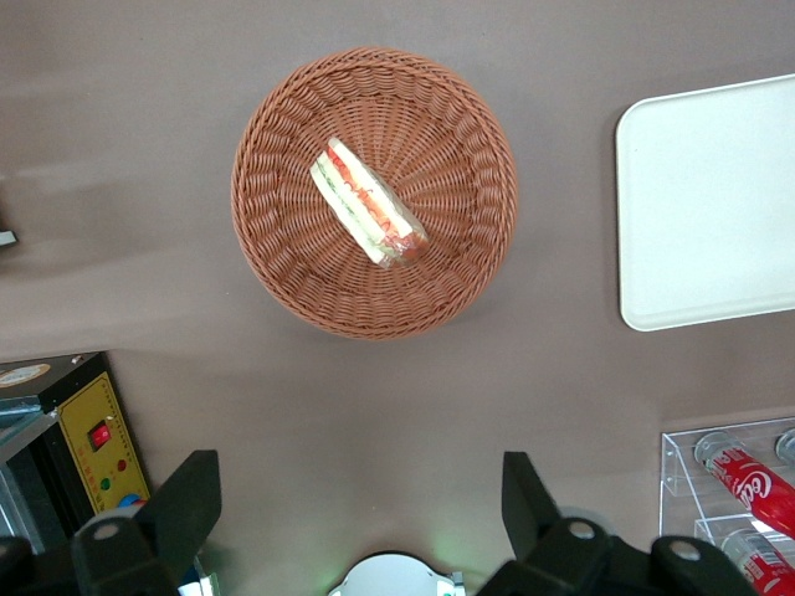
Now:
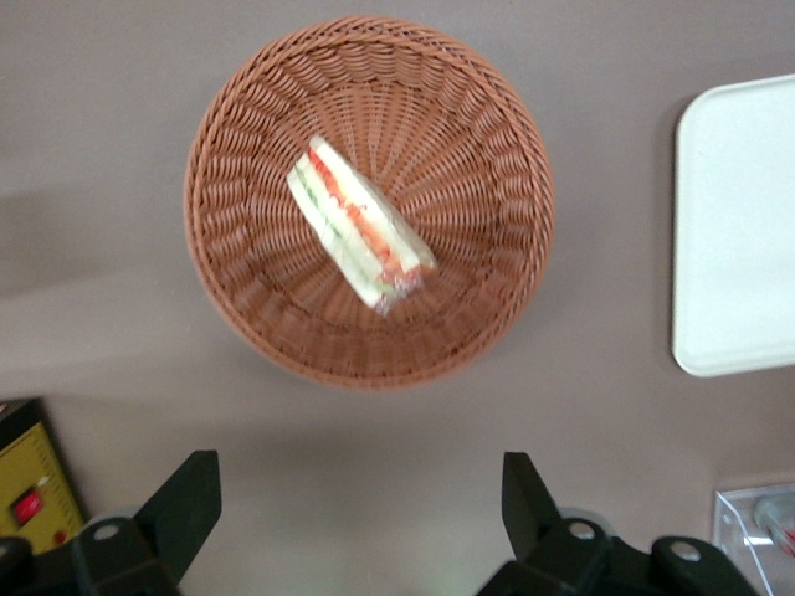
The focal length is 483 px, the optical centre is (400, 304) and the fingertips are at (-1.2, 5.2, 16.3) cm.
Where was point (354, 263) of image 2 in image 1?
[363, 232]
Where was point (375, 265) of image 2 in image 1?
[379, 232]
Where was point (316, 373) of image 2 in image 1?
[332, 324]
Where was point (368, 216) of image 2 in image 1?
[374, 197]
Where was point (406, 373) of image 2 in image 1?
[403, 324]
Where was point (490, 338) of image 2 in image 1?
[469, 296]
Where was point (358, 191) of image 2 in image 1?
[366, 179]
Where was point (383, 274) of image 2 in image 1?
[385, 239]
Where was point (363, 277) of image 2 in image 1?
[370, 242]
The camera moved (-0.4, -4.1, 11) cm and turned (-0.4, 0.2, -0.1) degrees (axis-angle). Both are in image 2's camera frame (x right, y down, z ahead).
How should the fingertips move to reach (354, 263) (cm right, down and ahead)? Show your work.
In image 1: (363, 232)
Lens distortion: small
With the camera's turn undone = (363, 232) rotated by (0.4, -0.2, 0.1) degrees = (361, 228)
Shift in y = 228 - 263 = -35 px
Pixels from centre = 228 - 304 = -76 px
Depth = (focal length × move down - pixels from centre × move ahead) / shift = (483 × (-4.1) - (-76) × 11) / (-35) = (-1980.3 - (-836)) / (-35) = -1144.3 / (-35) = 32.7 cm
Right of the camera = (x - centre x) × depth / focal length = (354 - 400) × 32.7 / 483 = -3.1 cm
Down from the camera = (y - centre y) × depth / focal length = (263 - 304) × 32.7 / 483 = -2.8 cm
From the fingertips = (right, down, depth) - fingertips = (-3.1, -2.8, 32.7) - (-1.2, 5.2, 16.3) = (-1.9, -8.0, 16.4) cm
Would the fingertips close on that exact spot? no
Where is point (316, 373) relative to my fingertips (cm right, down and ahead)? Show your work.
In image 1: (332, 324)
Lens distortion: small
With the camera's turn undone = (332, 324) rotated by (0.4, -0.2, 0.1) degrees = (330, 321)
Shift in y = 321 - 373 = -52 px
Pixels from centre = 321 - 304 = 17 px
Depth = (focal length × move down - pixels from centre × move ahead) / shift = (483 × (-4.1) - 17 × 11) / (-52) = (-1980.3 - 187) / (-52) = -2167.3 / (-52) = 41.7 cm
Right of the camera = (x - centre x) × depth / focal length = (316 - 400) × 41.7 / 483 = -7.3 cm
Down from the camera = (y - centre y) × depth / focal length = (373 - 304) × 41.7 / 483 = 6.0 cm
From the fingertips = (right, down, depth) - fingertips = (-7.3, 6.0, 41.7) - (-1.2, 5.2, 16.3) = (-6.1, 0.8, 25.4) cm
Would the fingertips close on that exact spot? no
